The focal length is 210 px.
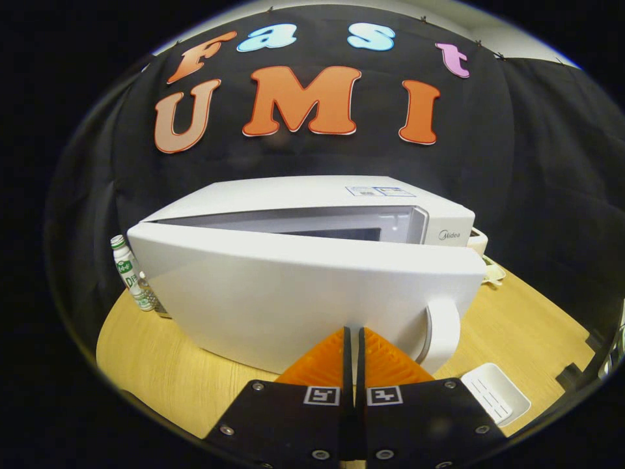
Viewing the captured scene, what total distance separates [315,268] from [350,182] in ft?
0.882

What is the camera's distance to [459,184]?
68.7 cm

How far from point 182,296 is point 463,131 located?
38.33 inches

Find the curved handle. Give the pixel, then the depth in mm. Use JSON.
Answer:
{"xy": [441, 332], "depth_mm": 101}

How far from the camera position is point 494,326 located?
268mm

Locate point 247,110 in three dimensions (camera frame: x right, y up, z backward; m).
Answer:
(-0.235, 0.456, -0.557)

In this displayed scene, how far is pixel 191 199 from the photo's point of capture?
0.929 ft

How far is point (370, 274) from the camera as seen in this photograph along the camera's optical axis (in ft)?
0.390

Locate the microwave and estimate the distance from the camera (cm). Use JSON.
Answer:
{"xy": [321, 260], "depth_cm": 12.3}

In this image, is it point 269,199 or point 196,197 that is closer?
point 269,199

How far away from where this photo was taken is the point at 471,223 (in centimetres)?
21.0

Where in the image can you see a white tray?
[495, 393]

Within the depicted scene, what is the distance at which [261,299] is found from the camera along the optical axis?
149 mm

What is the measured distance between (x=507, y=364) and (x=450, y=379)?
1.118 ft

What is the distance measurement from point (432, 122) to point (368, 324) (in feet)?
2.630

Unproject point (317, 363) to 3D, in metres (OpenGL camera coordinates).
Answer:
(-0.001, -0.078, -0.093)

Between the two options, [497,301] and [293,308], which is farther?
[497,301]

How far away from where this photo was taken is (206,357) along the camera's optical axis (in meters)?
0.272

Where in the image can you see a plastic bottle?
(129, 273)

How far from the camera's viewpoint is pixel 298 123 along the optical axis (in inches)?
23.27
